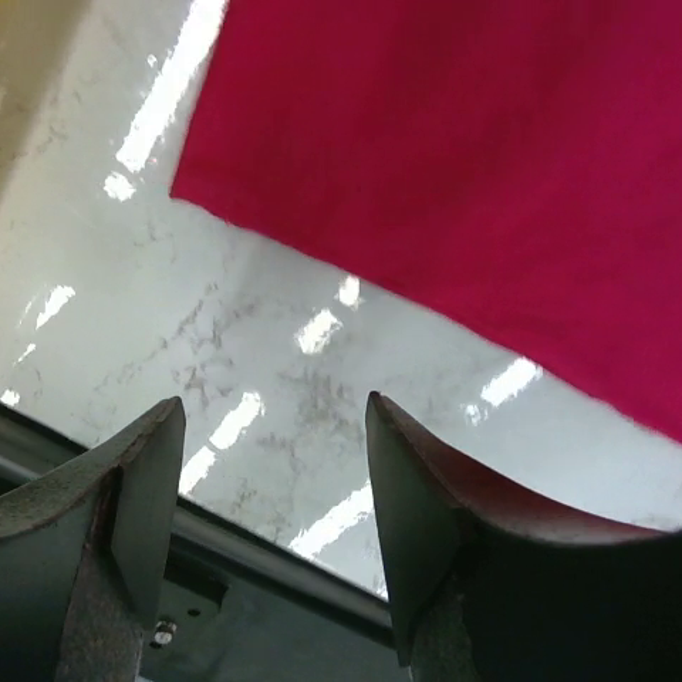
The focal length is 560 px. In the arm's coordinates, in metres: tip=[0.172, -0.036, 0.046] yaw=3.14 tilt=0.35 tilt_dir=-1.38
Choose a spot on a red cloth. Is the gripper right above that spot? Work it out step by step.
Red cloth: pixel (507, 162)
Where the gripper would land: (281, 337)
Gap right in the image ≈ 0.060 m
Gap up in the image ≈ 0.058 m
Image right, in the arm's axes = (cos(yaw), sin(yaw)) = (cos(3.14), sin(3.14)) = (-1.000, 0.002)
Image up, in the arm's axes = (-sin(yaw), cos(yaw)) = (-0.002, -1.000)
Move = gap right × image right + gap up × image up = 0.060 × (-1.000, 0.002) + 0.058 × (-0.002, -1.000) = (-0.060, -0.058) m
Target = tip + move = (0.172, -0.036) + (-0.060, -0.058) = (0.112, -0.094) m
Length of the move = √((-0.060)² + (-0.058)²) = 0.083 m
Lined up (within 0.02 m)? 0.083 ≥ 0.02, so no
